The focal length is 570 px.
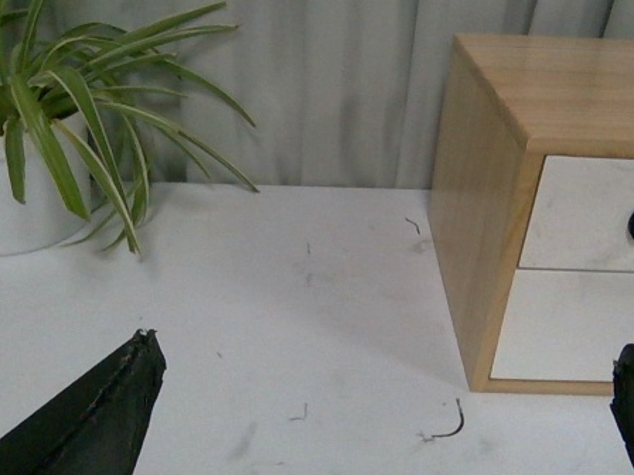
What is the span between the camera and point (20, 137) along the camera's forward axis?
0.435m

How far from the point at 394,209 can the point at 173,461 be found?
393 mm

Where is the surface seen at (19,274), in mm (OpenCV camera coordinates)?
(-286, 36, 546)

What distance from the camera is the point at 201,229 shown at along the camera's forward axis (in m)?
0.622

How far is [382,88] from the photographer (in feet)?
2.092

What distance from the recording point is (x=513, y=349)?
406 mm

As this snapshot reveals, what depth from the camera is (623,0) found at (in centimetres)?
55.6

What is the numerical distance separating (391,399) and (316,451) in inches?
2.91

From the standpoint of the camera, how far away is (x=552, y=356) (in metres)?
0.409

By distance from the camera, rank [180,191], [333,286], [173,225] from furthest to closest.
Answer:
[180,191], [173,225], [333,286]

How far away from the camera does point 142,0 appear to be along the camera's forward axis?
597mm

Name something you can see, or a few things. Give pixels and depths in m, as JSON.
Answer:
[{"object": "drawer", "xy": [597, 214], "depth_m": 0.339}]

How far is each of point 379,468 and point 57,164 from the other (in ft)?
1.129

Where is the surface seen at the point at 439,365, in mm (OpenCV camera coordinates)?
(100, 104, 461)

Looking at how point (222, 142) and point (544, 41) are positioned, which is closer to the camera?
point (544, 41)

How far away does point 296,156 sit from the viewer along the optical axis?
0.698 metres

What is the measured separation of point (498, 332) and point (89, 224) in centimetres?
44.2

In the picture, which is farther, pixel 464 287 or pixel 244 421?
pixel 464 287
